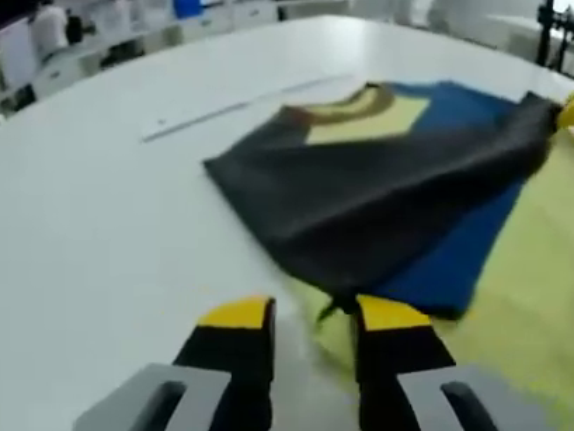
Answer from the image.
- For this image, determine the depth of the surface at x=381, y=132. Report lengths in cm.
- 24.1 cm, roughly.
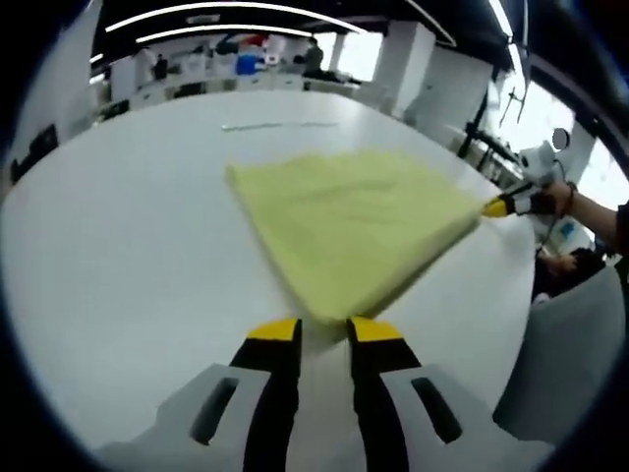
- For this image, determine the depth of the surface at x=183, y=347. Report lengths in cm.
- 9.7 cm, roughly.
